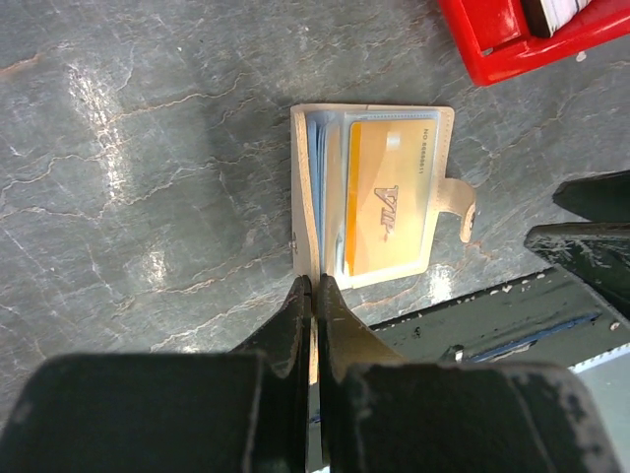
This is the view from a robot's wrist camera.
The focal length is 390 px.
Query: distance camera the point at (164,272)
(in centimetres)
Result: 20.4 centimetres.
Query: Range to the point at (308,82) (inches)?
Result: 7.4 inches.
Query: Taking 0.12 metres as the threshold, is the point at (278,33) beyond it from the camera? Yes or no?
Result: Yes.
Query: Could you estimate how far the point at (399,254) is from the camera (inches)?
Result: 9.1 inches.
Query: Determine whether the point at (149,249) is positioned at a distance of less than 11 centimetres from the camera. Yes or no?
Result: No.
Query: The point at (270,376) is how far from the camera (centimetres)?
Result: 4.1 centimetres.
